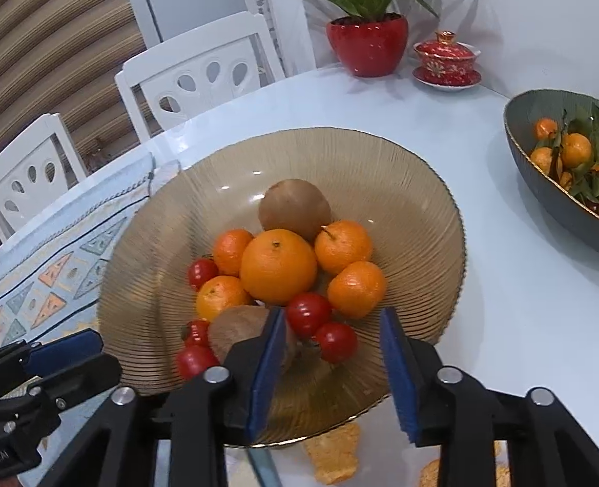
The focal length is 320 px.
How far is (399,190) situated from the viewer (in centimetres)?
24.3

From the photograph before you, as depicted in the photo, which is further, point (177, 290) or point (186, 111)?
point (186, 111)

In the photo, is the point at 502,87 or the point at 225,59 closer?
the point at 502,87

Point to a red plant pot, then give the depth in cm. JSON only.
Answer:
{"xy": [367, 44], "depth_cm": 46.0}

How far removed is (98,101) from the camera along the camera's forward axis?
1.41 m

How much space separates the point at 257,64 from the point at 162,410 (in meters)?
0.75

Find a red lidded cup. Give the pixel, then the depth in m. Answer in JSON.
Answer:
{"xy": [447, 58], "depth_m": 0.379}

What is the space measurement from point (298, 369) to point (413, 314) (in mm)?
88

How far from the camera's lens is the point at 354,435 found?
16.9 centimetres

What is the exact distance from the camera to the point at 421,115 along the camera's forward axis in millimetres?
406

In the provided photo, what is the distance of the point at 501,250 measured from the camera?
236mm

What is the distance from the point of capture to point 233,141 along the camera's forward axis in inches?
18.16

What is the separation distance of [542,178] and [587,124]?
129 mm

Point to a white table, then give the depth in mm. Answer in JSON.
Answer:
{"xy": [510, 309], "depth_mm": 200}

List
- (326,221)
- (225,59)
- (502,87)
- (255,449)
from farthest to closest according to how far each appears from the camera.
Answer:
(225,59)
(502,87)
(326,221)
(255,449)

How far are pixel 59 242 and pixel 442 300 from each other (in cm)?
50.5

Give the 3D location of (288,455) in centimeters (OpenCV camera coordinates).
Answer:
(-1.1, 14.0, 17.6)

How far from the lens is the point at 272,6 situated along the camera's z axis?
0.65 meters

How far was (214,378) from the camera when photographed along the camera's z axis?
7.9cm

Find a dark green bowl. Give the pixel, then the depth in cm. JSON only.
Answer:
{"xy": [535, 186], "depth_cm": 20.8}

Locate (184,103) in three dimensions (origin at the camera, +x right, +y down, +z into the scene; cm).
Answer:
(-26.9, -31.5, 63.9)
